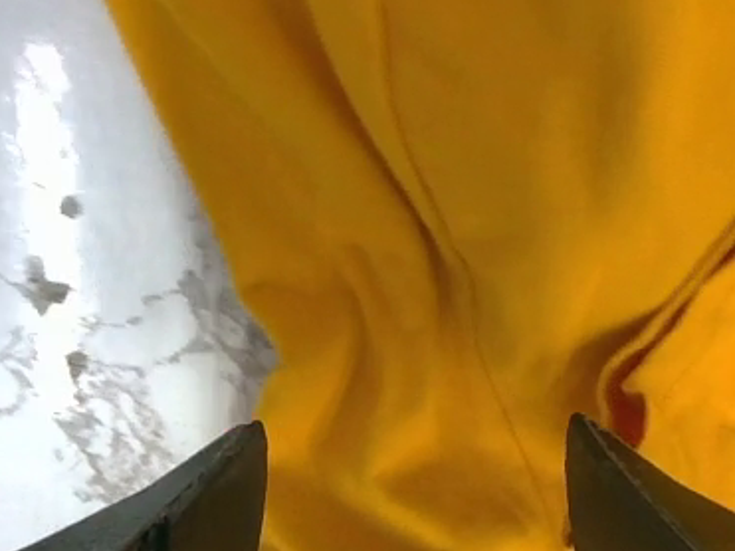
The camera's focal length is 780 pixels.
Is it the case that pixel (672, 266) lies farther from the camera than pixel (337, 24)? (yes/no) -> yes
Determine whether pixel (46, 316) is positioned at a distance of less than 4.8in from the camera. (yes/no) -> no
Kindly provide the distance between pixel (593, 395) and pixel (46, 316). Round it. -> 5in
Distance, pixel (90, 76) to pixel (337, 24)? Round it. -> 2in
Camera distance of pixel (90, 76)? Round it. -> 6in
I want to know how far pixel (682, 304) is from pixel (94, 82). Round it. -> 5in
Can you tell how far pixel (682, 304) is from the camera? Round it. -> 6in
